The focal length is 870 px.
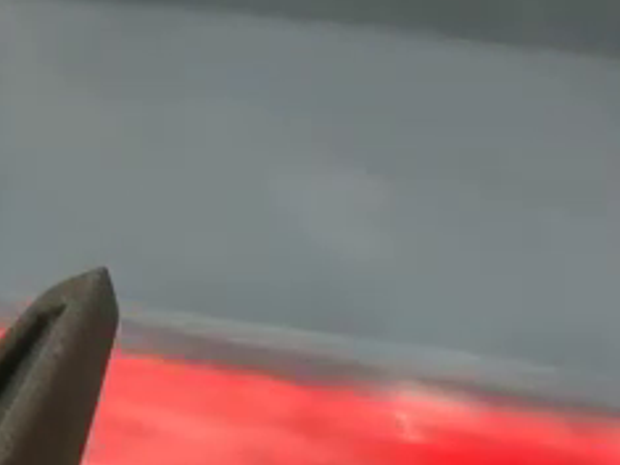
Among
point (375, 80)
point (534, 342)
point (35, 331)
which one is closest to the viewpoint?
point (35, 331)

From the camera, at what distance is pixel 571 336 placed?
21.8 cm

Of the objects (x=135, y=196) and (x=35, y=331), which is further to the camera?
(x=135, y=196)

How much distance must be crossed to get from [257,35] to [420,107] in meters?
0.069

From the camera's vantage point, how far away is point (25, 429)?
93mm

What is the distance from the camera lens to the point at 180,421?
0.228 m

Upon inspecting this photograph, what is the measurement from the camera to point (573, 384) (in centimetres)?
20.8

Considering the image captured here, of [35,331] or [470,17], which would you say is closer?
[35,331]

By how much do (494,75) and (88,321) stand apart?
21.1 cm

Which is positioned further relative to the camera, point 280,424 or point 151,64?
point 151,64

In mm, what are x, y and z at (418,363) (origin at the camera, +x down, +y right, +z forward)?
(33, 28, 217)

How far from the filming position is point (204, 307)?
0.235m

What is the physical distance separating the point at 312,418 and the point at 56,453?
121 millimetres

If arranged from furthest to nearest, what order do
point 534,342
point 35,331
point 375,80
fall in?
point 375,80 → point 534,342 → point 35,331

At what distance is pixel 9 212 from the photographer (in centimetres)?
26.5

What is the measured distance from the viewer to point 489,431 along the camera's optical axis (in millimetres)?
207

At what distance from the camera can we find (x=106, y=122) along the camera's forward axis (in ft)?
0.955

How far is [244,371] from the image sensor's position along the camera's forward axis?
222 millimetres

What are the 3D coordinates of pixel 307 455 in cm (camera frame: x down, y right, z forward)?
(5.8, -0.1, 22.3)

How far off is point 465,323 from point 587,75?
0.114 metres

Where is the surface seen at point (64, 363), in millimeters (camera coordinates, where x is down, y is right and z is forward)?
(16, -29, 105)

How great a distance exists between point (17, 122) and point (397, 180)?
0.125 meters

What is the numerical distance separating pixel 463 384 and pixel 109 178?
12.8 cm
